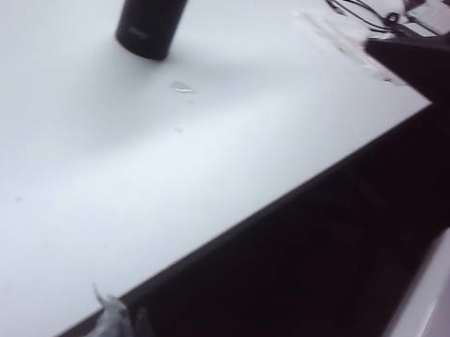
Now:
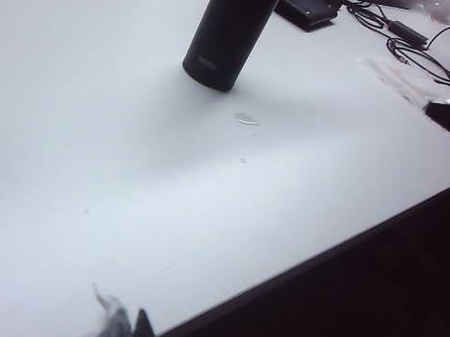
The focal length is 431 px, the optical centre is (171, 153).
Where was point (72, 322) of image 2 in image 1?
[10, 311]
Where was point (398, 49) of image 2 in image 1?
[334, 0]
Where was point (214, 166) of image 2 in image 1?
[150, 138]
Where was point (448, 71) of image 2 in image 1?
[383, 18]
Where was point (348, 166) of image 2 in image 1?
[283, 124]
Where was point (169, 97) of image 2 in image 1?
[102, 71]
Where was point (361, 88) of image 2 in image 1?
[298, 43]
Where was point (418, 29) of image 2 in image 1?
out of view
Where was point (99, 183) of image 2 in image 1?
[31, 169]
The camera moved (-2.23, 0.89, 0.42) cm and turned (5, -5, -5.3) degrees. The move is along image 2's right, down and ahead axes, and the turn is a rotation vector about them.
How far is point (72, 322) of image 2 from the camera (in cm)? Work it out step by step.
In image 1: (10, 311)
Lens distortion: small
Corrected for the turn = (10, 311) rotated by (-5, 5, 5.3) degrees = (31, 335)
Parallax in x = 31 - 72 = -41 px
Pixels from centre = 31 - 171 = -140 px
Depth = (focal length · move right - pixels from centre · move ahead) / parallax = (431 · (-2.23) - (-140) · 0.42) / (-41) = (-961.13 - (-58.8)) / (-41) = -902.33 / (-41) = 22.0 cm
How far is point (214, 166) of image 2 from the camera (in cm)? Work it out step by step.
In image 1: (150, 138)
Lens distortion: small
Corrected for the turn = (150, 138) rotated by (-5, 5, 5.3) degrees = (187, 175)
Parallax in x = 187 - 214 = -27 px
Pixels from centre = 187 - 171 = 16 px
Depth = (focal length · move right - pixels from centre · move ahead) / parallax = (431 · (-2.23) - 16 · 0.42) / (-27) = (-961.13 - 6.72) / (-27) = -967.85 / (-27) = 35.8 cm
